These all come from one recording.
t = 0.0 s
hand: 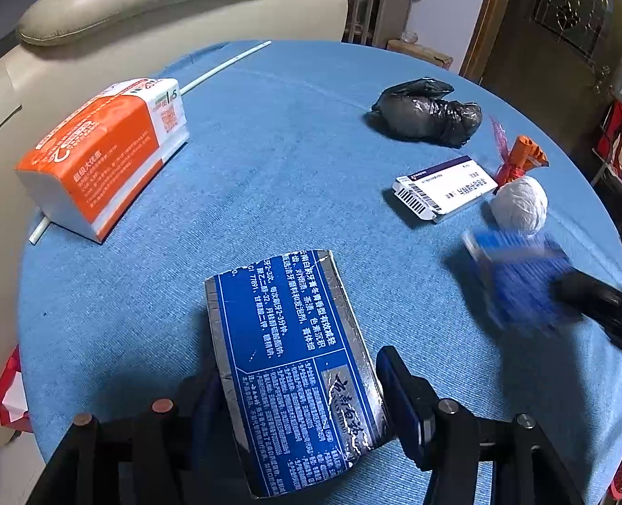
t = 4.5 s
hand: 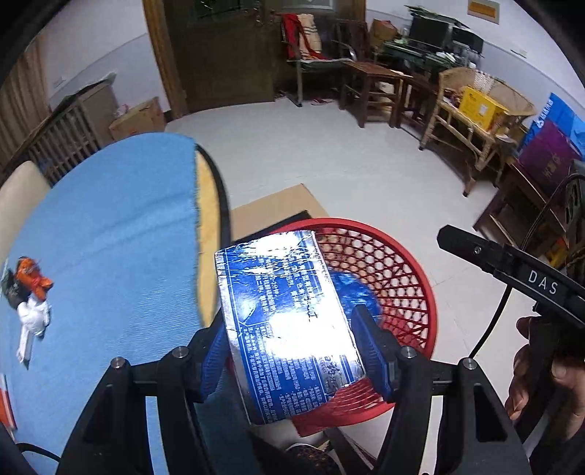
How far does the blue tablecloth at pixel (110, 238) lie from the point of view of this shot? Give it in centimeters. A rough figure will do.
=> 23
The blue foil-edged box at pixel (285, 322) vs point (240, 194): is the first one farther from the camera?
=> no
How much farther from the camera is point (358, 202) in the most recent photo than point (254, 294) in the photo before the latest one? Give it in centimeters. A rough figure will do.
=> 97
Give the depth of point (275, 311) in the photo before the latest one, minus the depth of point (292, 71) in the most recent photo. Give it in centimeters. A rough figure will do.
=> -166
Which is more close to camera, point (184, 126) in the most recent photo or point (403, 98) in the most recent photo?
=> point (403, 98) in the most recent photo
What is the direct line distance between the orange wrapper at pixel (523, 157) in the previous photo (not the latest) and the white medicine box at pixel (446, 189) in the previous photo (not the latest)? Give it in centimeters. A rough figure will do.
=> 11
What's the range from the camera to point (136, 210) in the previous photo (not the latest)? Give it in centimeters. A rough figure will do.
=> 19
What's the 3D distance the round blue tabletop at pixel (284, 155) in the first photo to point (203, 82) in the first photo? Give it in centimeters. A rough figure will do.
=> 23
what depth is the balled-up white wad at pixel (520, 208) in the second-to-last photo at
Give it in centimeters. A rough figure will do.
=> 18
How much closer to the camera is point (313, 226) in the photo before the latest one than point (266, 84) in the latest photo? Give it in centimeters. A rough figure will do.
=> 159
